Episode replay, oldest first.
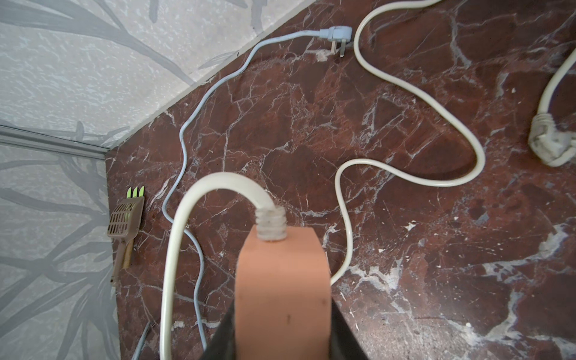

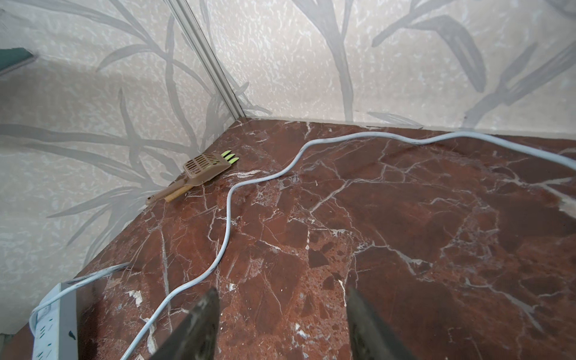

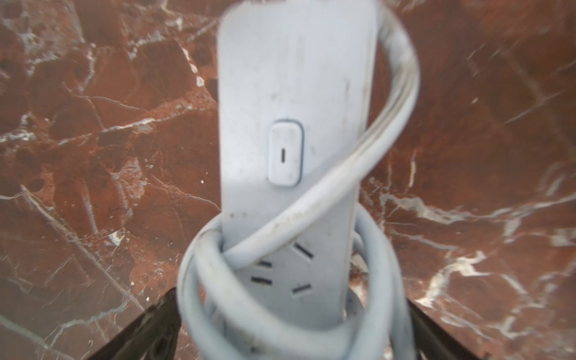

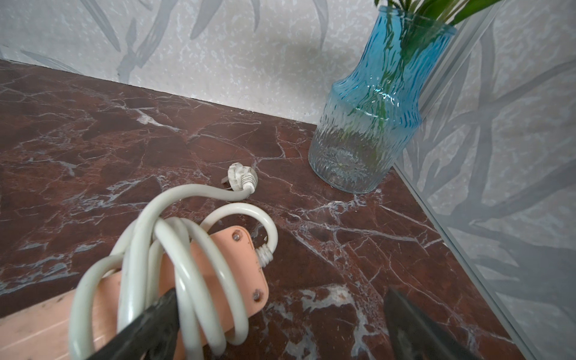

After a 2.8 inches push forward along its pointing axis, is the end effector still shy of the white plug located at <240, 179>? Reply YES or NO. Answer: YES.
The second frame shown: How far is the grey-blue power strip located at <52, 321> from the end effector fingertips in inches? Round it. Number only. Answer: 18
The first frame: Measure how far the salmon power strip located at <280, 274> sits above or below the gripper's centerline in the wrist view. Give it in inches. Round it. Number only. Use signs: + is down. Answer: -1
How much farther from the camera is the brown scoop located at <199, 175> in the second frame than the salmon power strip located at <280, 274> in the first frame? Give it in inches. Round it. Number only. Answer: 15
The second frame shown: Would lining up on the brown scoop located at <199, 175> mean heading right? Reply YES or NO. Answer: NO.
